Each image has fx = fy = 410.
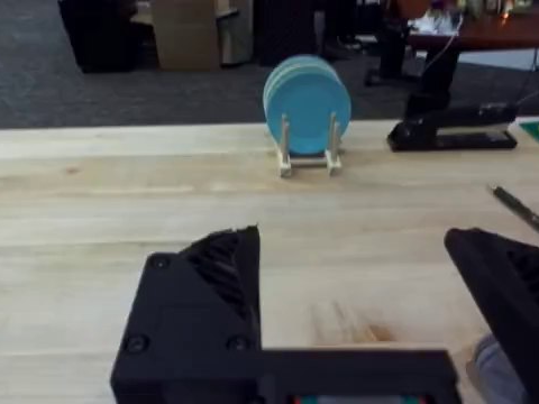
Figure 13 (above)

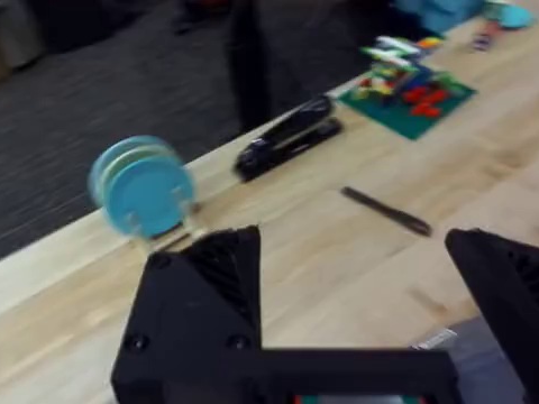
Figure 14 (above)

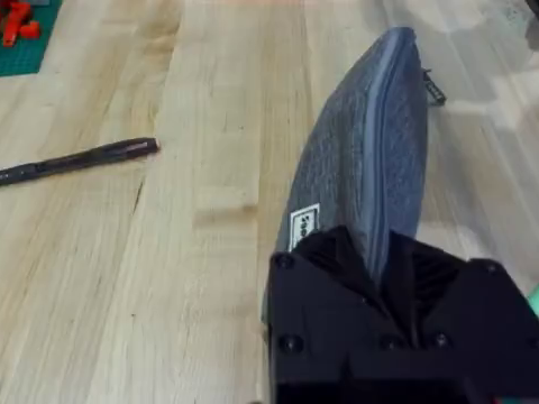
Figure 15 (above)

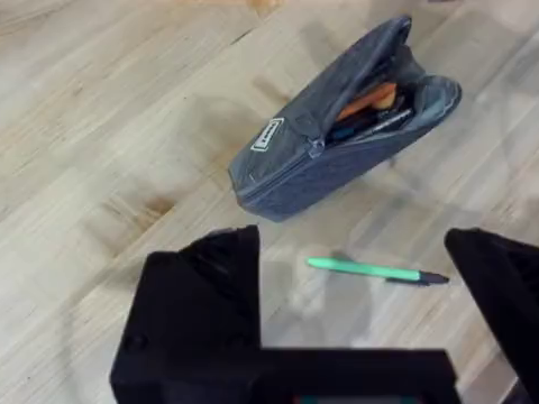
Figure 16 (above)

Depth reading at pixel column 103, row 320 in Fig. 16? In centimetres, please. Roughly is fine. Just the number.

35

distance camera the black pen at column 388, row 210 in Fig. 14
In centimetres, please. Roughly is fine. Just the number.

54

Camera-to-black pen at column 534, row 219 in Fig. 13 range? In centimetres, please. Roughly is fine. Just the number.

48

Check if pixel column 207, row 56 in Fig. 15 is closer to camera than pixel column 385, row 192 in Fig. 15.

No.

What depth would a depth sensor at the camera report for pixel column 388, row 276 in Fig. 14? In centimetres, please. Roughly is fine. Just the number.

49

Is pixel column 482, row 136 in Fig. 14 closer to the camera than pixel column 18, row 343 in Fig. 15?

No.

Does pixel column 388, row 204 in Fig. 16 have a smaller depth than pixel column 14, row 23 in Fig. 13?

Yes.

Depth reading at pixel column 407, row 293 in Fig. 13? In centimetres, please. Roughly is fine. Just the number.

41

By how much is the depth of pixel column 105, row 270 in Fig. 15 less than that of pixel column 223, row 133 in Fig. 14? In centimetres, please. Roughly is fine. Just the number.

181

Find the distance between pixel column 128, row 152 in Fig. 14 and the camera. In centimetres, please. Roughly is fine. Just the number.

50

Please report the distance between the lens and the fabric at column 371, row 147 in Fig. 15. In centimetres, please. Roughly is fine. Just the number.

17

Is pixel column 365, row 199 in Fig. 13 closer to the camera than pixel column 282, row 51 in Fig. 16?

No.

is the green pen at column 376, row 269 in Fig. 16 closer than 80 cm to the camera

Yes.

